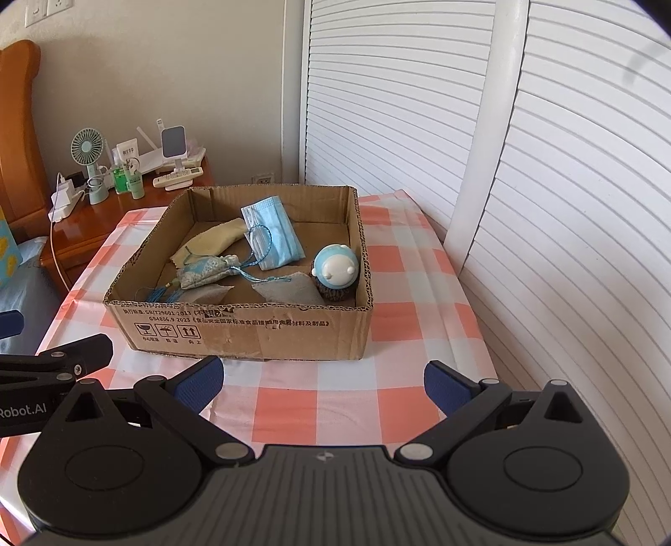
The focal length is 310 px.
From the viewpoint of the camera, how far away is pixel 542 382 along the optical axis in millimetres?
336

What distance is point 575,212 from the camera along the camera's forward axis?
24.8 cm

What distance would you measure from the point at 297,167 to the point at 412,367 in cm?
96.8

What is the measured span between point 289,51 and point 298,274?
86.7cm

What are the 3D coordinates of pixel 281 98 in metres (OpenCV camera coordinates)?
(-0.146, -0.641, 0.908)

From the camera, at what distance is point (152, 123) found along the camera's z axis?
0.780 m

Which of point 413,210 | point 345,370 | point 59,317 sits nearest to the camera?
point 345,370

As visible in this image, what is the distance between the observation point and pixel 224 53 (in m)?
0.728

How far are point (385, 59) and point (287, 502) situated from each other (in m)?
0.682

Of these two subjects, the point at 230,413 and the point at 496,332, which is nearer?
the point at 230,413

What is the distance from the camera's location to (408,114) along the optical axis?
0.502 meters

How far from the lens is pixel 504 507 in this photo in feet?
0.118

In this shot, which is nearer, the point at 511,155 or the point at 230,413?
the point at 230,413

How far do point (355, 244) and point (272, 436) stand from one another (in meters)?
0.232

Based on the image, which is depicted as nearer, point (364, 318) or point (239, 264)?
point (364, 318)

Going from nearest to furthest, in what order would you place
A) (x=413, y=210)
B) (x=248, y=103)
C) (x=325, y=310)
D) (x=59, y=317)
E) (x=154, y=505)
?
(x=154, y=505) < (x=325, y=310) < (x=59, y=317) < (x=413, y=210) < (x=248, y=103)

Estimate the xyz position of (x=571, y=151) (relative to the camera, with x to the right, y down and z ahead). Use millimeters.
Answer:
(261, -144, 228)

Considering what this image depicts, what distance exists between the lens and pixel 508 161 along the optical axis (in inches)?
12.38

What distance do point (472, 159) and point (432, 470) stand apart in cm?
41.8

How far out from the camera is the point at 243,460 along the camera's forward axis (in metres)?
0.052

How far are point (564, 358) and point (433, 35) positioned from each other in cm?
52.3

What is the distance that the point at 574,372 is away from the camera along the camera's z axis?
0.284m

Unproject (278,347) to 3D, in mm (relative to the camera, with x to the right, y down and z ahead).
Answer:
(-43, 54, 283)
